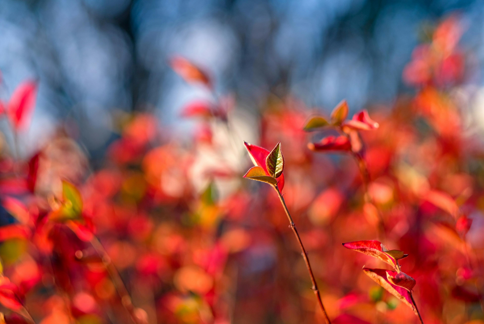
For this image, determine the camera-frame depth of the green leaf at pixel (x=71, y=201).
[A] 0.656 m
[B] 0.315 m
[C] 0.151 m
[B] 0.315 m

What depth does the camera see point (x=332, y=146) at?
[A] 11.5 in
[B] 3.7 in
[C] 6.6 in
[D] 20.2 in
[A] 11.5 in

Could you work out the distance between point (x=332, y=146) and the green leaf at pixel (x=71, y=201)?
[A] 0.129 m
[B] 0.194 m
[B] 0.194 m

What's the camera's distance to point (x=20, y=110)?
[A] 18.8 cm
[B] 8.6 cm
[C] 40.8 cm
[C] 40.8 cm

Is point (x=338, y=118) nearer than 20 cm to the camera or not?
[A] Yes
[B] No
[B] No

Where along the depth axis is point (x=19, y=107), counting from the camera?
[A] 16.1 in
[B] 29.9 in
[A] 16.1 in

